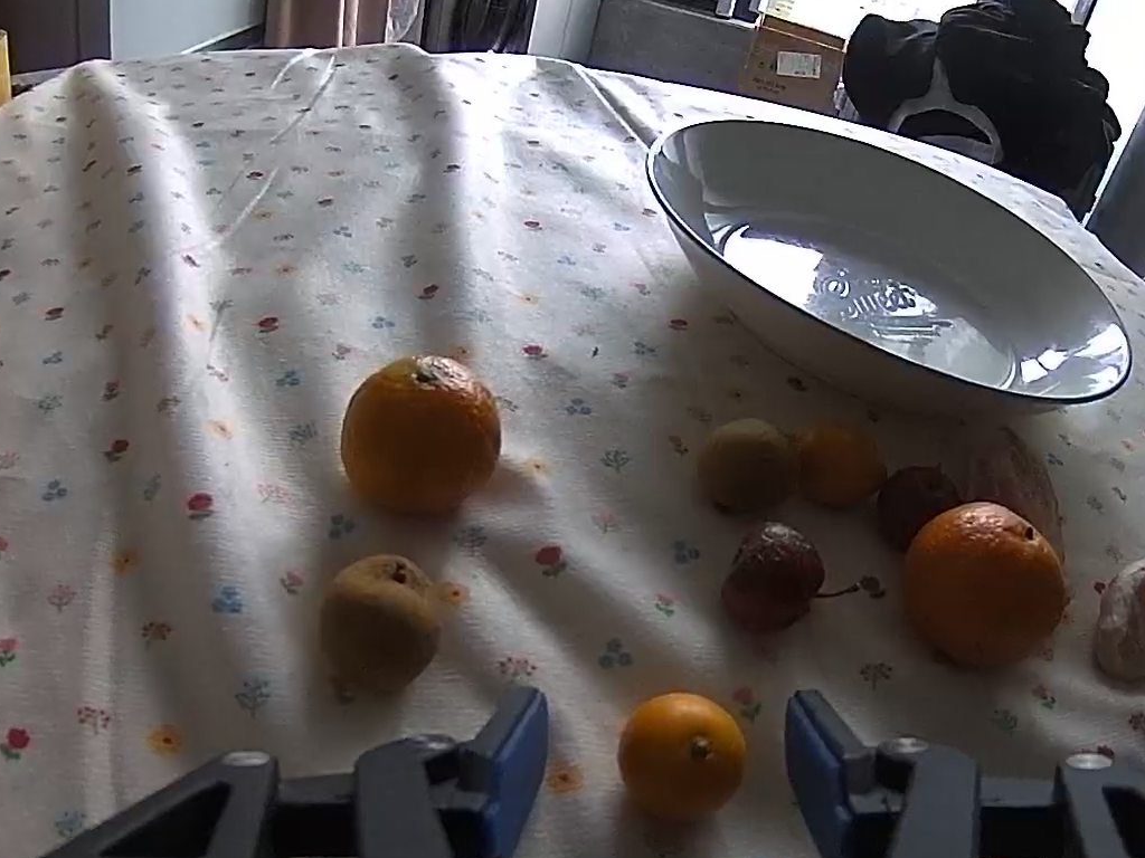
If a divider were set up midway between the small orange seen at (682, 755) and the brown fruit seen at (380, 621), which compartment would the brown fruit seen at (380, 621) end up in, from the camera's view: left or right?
left
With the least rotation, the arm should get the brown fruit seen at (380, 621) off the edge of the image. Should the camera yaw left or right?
right
